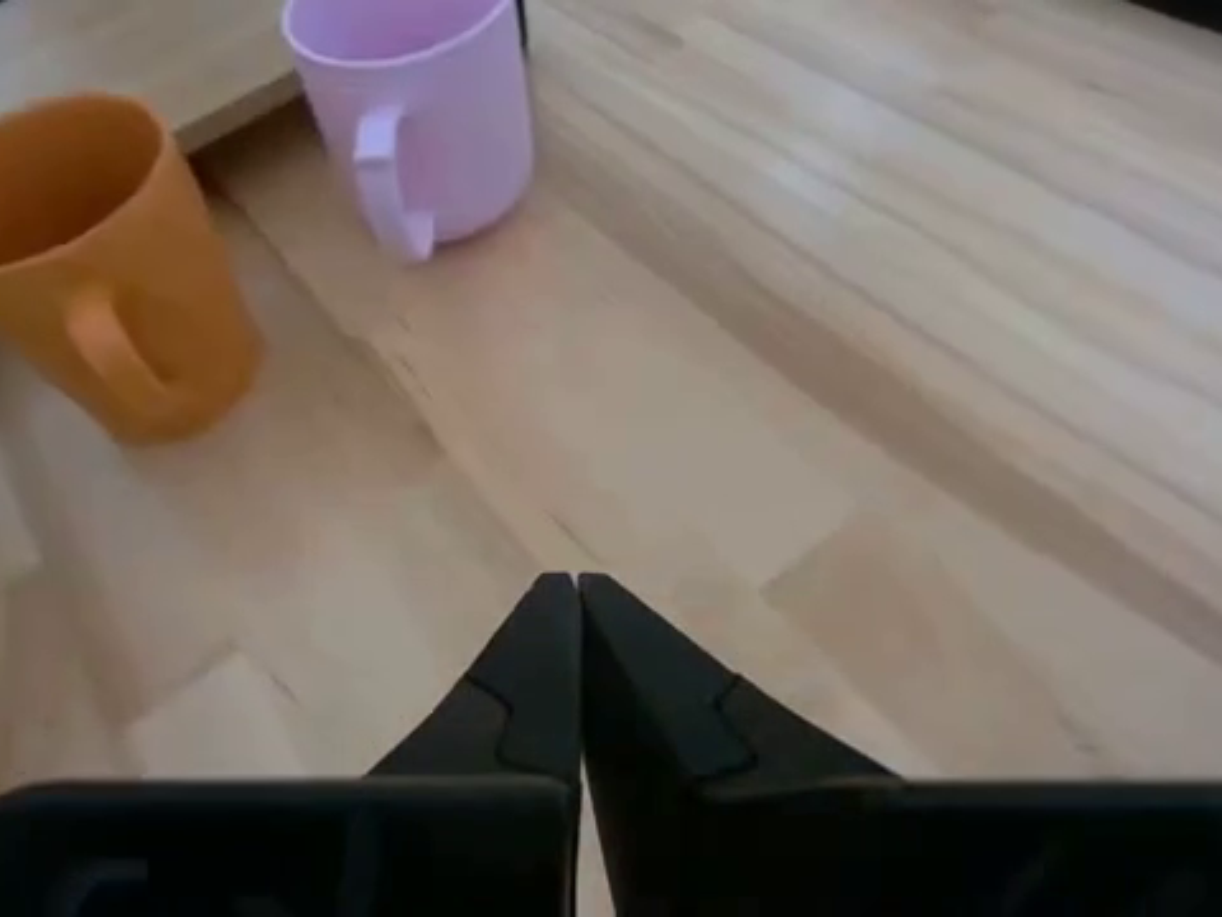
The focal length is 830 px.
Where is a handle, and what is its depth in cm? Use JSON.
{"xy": [403, 227], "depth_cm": 29.6}
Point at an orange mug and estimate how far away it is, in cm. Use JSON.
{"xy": [75, 255], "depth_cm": 23.5}
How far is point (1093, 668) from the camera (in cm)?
22.6
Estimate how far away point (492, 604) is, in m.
0.26
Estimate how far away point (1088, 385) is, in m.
0.28
